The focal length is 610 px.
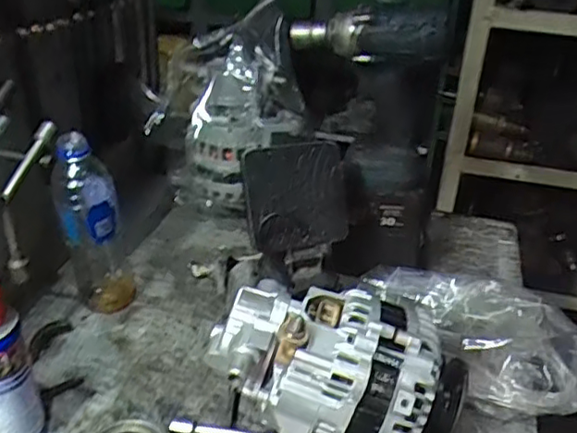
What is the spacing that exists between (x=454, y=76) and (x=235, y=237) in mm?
821

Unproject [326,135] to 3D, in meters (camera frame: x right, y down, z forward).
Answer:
(0.104, -0.220, 1.653)

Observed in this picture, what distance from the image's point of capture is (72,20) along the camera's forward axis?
64.7 cm

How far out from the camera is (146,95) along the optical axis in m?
0.860

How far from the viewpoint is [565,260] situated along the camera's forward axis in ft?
5.281

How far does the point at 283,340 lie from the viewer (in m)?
0.472

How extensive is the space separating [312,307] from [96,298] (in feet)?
1.026

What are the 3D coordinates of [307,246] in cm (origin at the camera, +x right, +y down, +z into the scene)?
(2.0, 3.1, 63.0)

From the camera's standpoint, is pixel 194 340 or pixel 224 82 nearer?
pixel 194 340

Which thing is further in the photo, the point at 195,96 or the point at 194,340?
the point at 195,96

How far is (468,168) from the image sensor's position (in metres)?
1.394

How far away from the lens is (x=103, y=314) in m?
0.719

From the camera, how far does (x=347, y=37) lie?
2.100 ft

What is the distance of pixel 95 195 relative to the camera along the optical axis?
63.9 centimetres

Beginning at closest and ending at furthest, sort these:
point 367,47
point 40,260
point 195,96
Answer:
point 367,47, point 40,260, point 195,96

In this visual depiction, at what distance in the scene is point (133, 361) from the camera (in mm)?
660

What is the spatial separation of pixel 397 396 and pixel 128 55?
569 mm

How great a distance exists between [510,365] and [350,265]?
23.3 centimetres

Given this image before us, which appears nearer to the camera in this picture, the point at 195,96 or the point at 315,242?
the point at 315,242

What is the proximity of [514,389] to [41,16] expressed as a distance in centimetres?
58.7

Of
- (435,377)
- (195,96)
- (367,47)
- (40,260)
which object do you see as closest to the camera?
(435,377)

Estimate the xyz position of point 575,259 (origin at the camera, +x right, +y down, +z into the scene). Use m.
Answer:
(0.771, 0.116, 1.617)

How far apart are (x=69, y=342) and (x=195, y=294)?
0.508 ft
